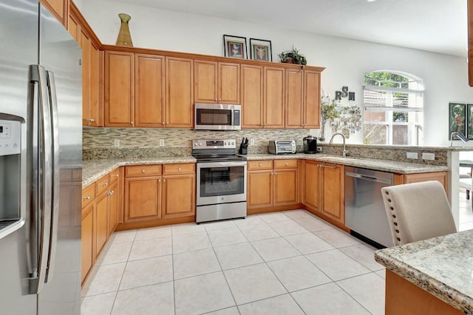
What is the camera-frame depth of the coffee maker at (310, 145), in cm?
412.5
